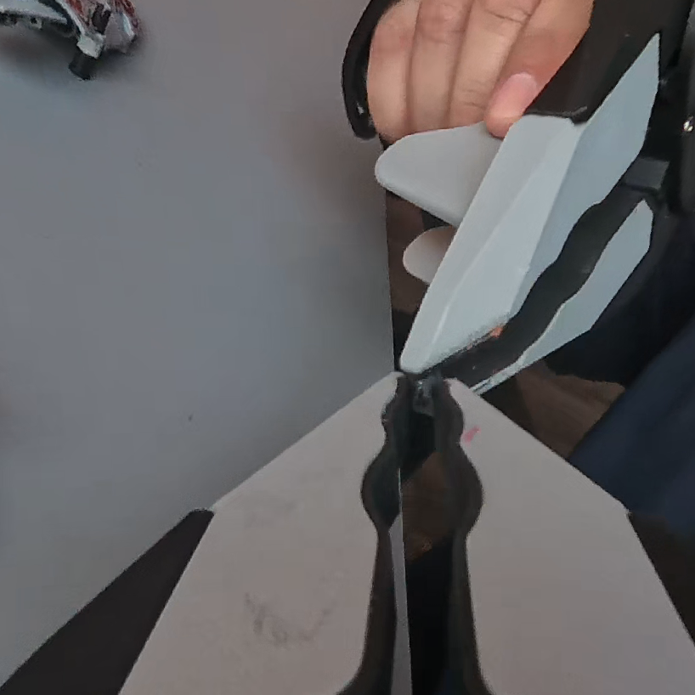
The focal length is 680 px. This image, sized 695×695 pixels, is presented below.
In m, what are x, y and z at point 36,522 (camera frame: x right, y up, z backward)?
(-0.066, -0.040, -0.156)

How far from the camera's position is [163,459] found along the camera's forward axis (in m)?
0.185

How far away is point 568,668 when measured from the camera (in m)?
0.067

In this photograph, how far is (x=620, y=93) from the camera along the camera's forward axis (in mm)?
163

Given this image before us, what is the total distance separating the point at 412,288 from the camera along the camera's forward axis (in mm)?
447

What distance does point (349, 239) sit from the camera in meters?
0.315

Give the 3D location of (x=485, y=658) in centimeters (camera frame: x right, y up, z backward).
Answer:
(1.5, -3.4, -6.9)

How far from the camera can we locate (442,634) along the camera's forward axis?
0.289 metres

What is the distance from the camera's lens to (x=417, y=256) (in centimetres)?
20.9

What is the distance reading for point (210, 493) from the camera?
7.27 inches

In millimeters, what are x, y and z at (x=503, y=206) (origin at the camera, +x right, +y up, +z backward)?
(36, 29, -152)

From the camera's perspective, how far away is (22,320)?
0.191m
